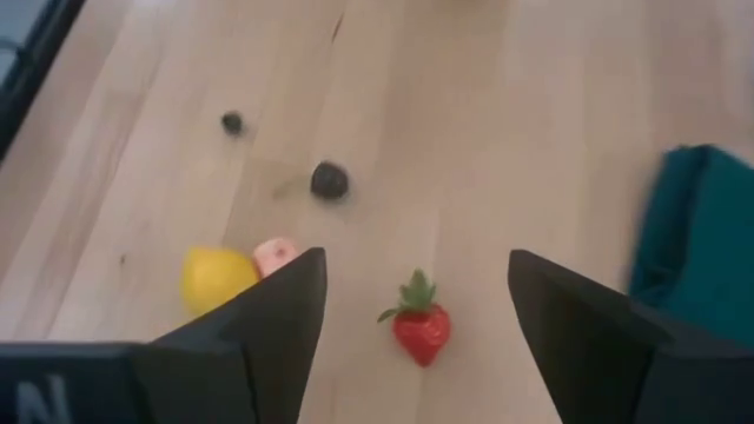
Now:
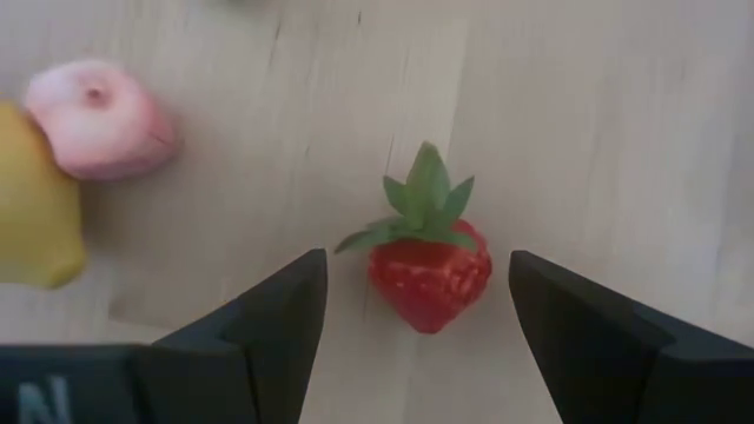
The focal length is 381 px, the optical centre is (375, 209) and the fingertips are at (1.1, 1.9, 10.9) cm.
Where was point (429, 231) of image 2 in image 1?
[419, 308]
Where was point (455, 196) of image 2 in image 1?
[430, 292]
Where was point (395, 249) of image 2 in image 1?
[404, 317]
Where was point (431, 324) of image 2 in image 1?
[423, 356]
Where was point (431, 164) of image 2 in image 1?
[420, 277]
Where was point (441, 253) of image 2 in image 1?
[425, 318]
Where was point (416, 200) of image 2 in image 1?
[413, 294]
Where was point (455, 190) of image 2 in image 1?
[430, 289]
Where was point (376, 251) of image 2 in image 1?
[396, 318]
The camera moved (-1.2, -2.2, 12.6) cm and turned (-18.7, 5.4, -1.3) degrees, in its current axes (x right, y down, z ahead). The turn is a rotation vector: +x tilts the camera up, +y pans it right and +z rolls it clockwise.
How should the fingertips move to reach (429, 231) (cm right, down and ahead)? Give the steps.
In image 1: (419, 308)
Lens distortion: small
With the camera's turn undone = (419, 308) rotated by (18.7, -5.4, 1.3) degrees = (381, 182)
Shift in y = 182 - 231 = -49 px
Pixels from centre = 182 - 209 = -27 px
Depth = (focal length × move down - pixels from centre × move ahead) / shift = (381 × (-2.2) - (-27) × 12.6) / (-49) = (-838.2 - (-340.2)) / (-49) = -498 / (-49) = 10.2 cm
Right of the camera = (x - centre x) × depth / focal length = (429 - 375) × 10.2 / 381 = 1.4 cm
Down from the camera = (y - centre y) × depth / focal length = (231 - 209) × 10.2 / 381 = 0.6 cm
From the fingertips = (right, down, depth) - fingertips = (1.4, 0.6, 10.2) - (1.1, 1.9, 10.9) = (0.3, -1.3, -0.7) cm
Is that point where the fingertips would close? maybe
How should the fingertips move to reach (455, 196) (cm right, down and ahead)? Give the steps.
In image 1: (430, 292)
Lens distortion: small
With the camera's turn undone = (430, 292) rotated by (18.7, -5.4, 1.3) degrees = (392, 167)
Shift in x = 392 - 455 = -63 px
Pixels from centre = 392 - 375 = 17 px
Depth = (focal length × move right - pixels from centre × move ahead) / shift = (381 × (-1.2) - 17 × 12.6) / (-63) = (-457.2 - 214.2) / (-63) = -671.4 / (-63) = 10.7 cm
Right of the camera = (x - centre x) × depth / focal length = (455 - 375) × 10.7 / 381 = 2.2 cm
Down from the camera = (y - centre y) × depth / focal length = (196 - 209) × 10.7 / 381 = -0.4 cm
From the fingertips = (right, down, depth) - fingertips = (2.2, -0.4, 10.7) - (1.1, 1.9, 10.9) = (1.1, -2.3, -0.2) cm
Is that point where the fingertips would close? no
